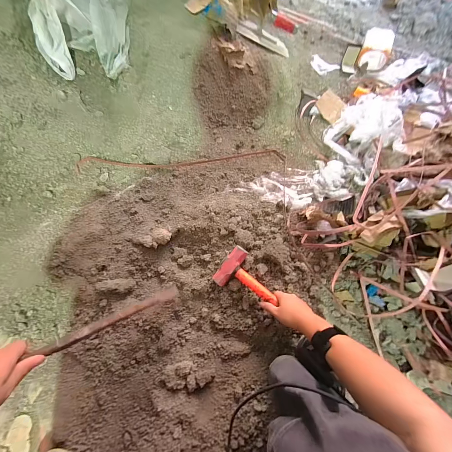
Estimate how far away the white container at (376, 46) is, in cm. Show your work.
Edge pixels: (383, 28), (369, 71)
Actual size ≈ 17.4 cm
Size in the image = √((383 − 369)² + (71 − 28)²) = 45 px
Focal length ≈ 230 px
Depth = focal length × actual size ÷ size in the image = 230 × 17.4 ÷ 45 = 88.9 cm
